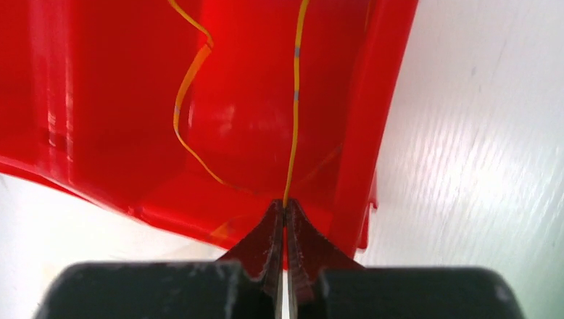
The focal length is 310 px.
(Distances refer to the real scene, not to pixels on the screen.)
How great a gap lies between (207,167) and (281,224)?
0.099m

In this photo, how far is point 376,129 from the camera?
0.345 feet

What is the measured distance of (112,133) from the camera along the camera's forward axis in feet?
0.496

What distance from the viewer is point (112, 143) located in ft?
0.500

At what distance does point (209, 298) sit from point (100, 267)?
0.013m

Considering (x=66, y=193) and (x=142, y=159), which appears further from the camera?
(x=66, y=193)

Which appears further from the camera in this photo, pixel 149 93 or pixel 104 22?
pixel 149 93

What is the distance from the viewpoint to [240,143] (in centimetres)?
18.7

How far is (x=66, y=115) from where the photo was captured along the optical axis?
12.8 centimetres

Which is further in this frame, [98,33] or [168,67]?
[168,67]

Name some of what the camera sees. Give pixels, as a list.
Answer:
- orange-yellow cable (297, 63)

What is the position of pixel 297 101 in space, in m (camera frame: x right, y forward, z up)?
(0.009, 0.170, 0.031)

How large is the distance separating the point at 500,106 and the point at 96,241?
0.284m

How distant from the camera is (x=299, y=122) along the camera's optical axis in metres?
0.173

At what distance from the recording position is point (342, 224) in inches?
4.63

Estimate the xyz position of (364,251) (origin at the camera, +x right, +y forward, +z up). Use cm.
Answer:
(4.8, 18.1, -5.4)

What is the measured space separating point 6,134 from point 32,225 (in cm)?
10.0

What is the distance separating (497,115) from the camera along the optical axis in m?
0.150
